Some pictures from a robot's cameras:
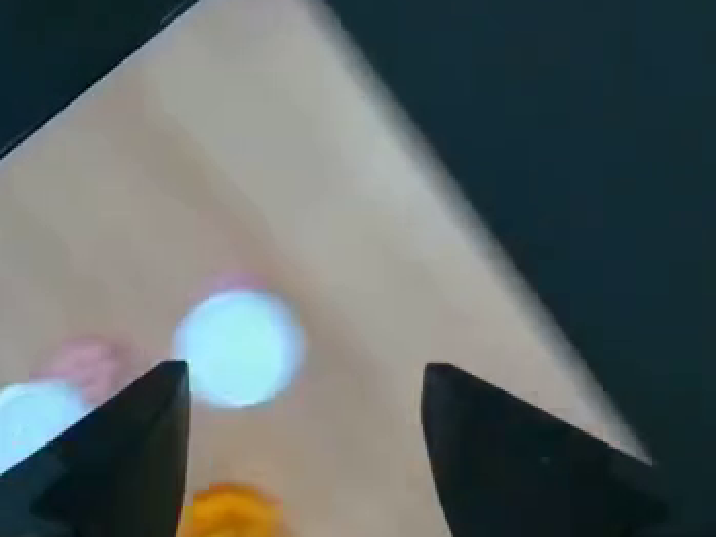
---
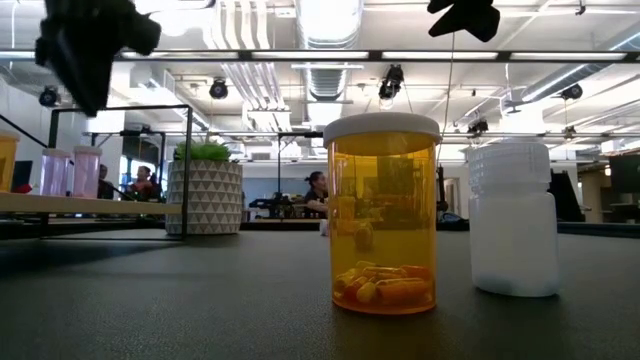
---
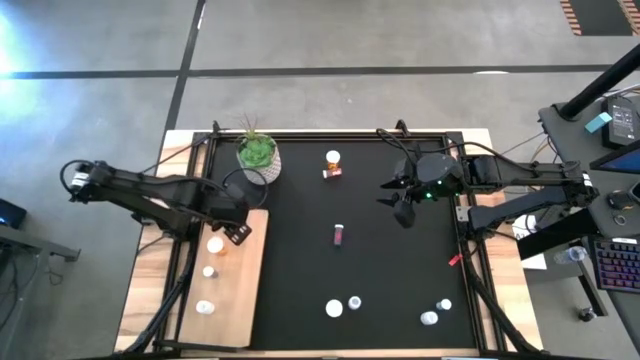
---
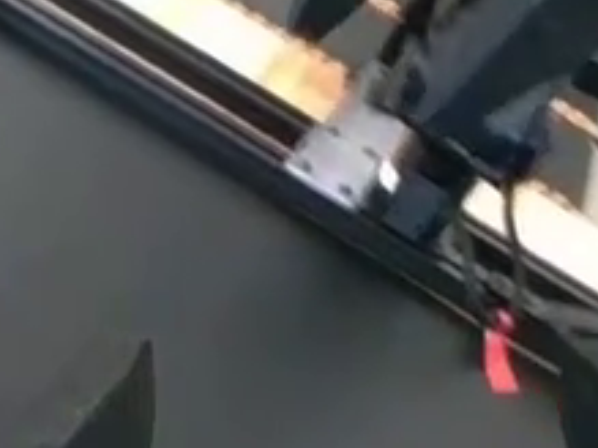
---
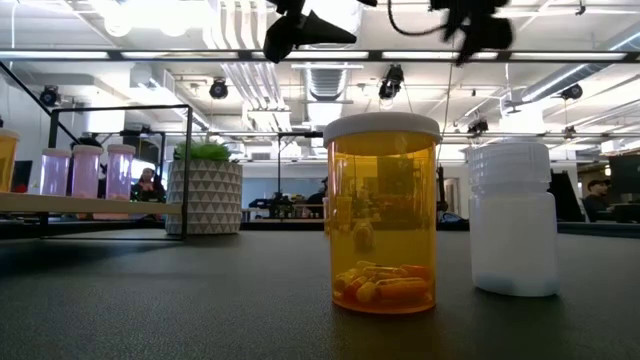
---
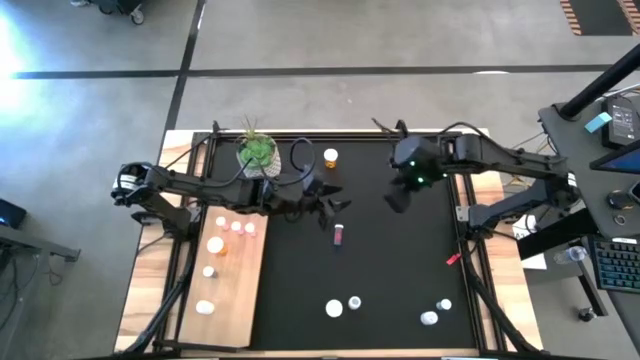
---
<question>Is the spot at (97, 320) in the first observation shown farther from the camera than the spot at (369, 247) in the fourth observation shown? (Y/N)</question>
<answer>N</answer>
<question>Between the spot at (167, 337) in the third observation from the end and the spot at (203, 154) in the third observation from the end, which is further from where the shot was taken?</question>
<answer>the spot at (203, 154) in the third observation from the end</answer>
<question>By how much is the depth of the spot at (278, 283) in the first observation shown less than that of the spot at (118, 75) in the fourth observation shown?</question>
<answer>36.2 cm</answer>
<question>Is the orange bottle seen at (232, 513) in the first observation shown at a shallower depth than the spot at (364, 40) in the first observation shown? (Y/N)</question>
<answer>Y</answer>
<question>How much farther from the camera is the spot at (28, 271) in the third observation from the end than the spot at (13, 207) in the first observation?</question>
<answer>25.6 cm</answer>
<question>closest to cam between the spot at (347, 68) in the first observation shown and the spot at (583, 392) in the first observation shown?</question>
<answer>the spot at (347, 68) in the first observation shown</answer>
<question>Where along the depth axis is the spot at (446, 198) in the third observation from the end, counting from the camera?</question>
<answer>roughly 54.1 cm</answer>
